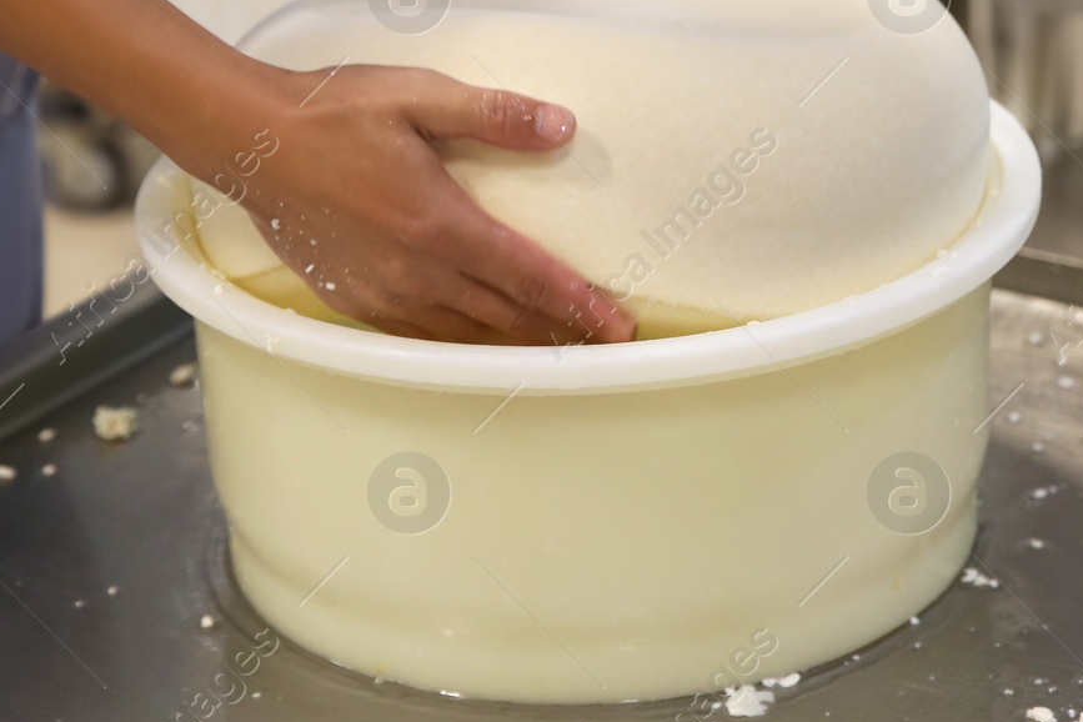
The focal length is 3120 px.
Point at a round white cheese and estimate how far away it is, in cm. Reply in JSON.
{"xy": [675, 96], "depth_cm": 127.6}
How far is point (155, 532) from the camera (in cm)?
146.3
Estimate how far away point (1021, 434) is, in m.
1.524
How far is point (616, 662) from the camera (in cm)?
132.7
